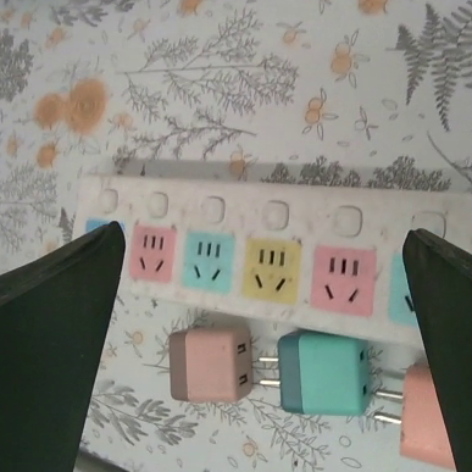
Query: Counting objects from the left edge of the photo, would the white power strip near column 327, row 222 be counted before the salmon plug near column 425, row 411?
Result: yes
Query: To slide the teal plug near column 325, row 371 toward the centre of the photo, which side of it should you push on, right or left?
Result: right
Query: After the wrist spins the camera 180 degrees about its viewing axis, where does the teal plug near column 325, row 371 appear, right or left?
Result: left
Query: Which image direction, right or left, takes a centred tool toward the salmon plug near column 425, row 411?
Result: right
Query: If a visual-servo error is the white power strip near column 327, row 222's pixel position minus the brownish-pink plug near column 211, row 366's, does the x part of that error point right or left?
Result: right
